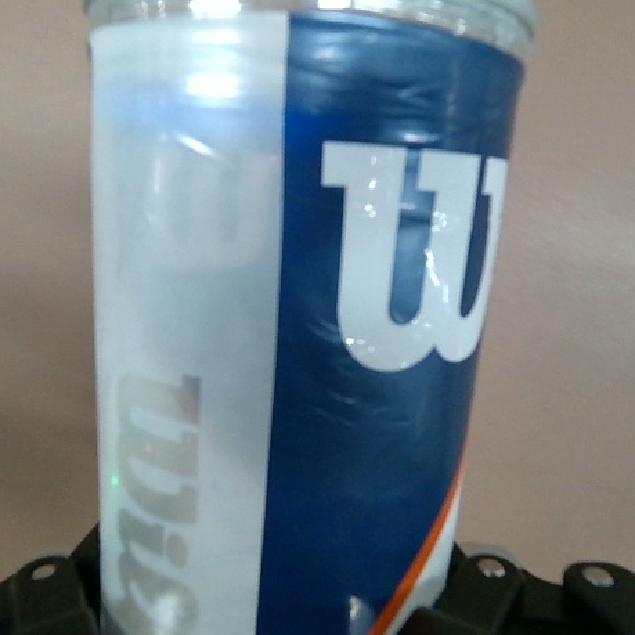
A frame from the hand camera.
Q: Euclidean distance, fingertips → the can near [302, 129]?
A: 123 mm away.
